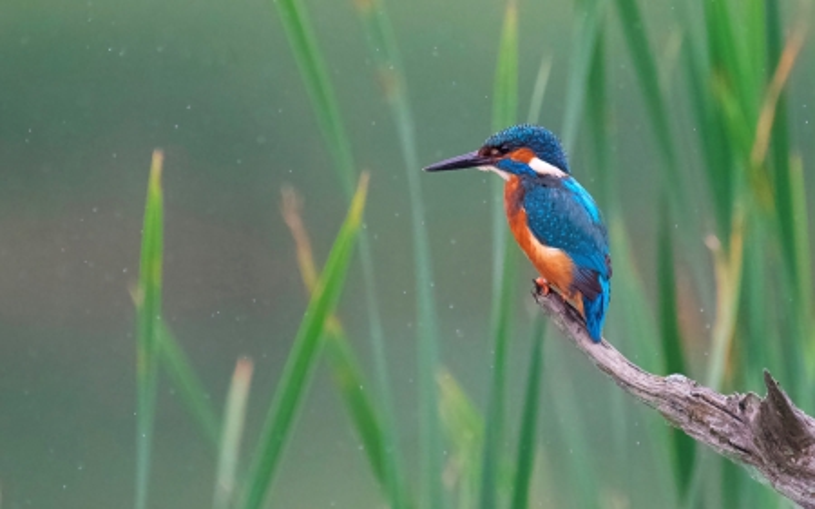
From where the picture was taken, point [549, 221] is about 96.0 cm away.
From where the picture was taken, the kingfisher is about 96.2 cm away.
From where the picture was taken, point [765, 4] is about 90.4 cm away.
